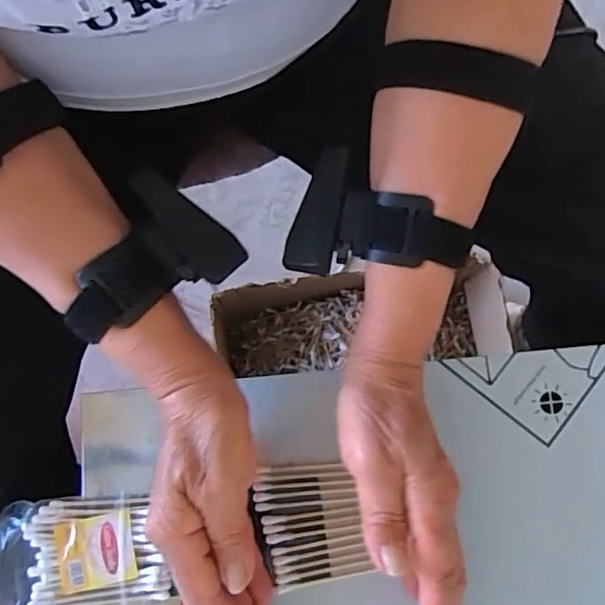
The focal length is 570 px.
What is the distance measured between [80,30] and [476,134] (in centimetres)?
17.6

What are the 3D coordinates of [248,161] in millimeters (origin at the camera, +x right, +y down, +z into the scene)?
(-42, -106, 446)

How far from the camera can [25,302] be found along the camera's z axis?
37.2 centimetres

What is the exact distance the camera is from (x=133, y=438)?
35.7 cm

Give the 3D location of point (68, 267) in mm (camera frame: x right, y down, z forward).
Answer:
(-113, -16, 276)

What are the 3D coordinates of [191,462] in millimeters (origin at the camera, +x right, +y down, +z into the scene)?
(-54, 78, 271)

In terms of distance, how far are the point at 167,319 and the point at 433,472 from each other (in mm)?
152

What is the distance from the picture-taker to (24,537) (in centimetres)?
32.5

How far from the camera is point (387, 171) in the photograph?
0.296 metres

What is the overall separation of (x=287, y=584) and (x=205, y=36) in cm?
30.2

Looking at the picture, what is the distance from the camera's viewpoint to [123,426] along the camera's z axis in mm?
360

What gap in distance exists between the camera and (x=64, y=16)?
20.0 cm

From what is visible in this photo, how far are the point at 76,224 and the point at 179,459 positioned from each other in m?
0.123

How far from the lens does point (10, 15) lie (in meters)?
0.196

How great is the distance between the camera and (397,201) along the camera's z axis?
29.2 cm

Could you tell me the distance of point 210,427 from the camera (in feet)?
0.918

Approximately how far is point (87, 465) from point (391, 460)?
19.6 centimetres
